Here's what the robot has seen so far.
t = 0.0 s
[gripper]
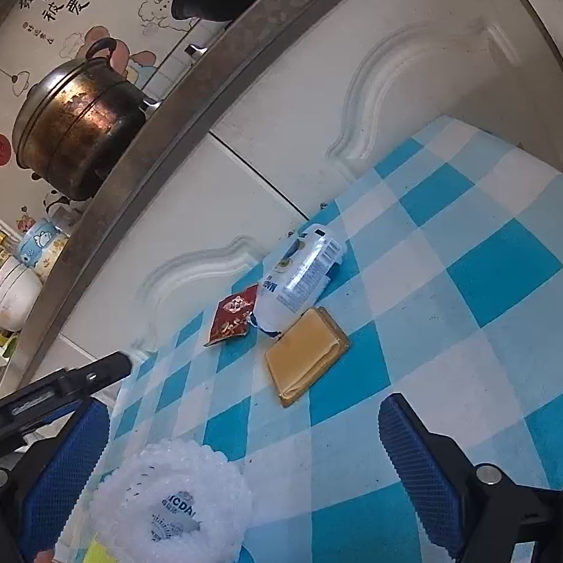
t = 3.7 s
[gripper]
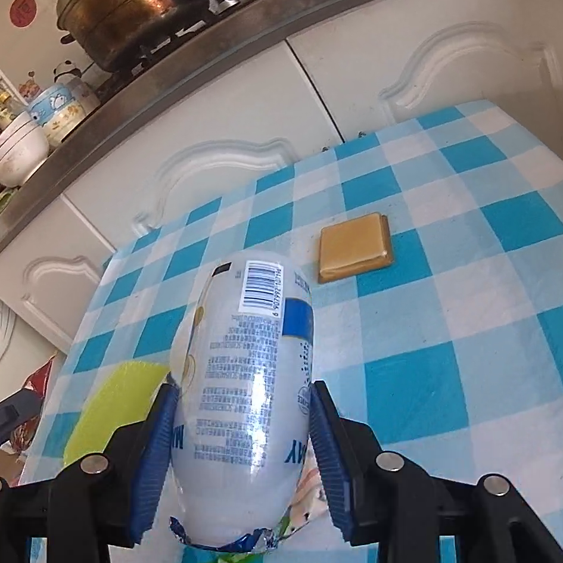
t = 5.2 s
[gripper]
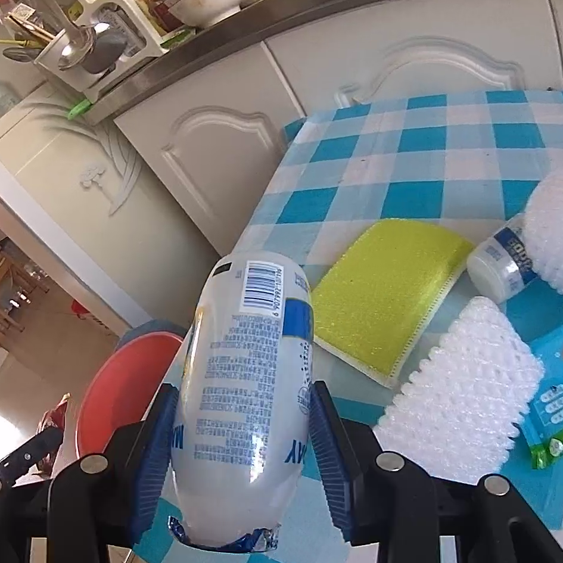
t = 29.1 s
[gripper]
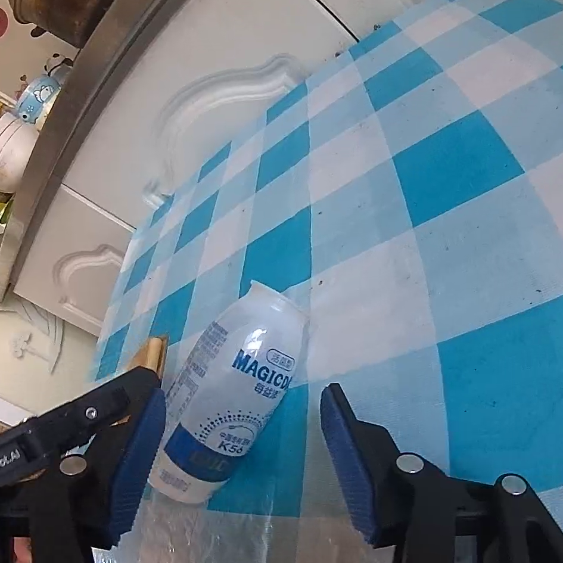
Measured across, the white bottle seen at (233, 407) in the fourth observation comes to 4 centimeters.
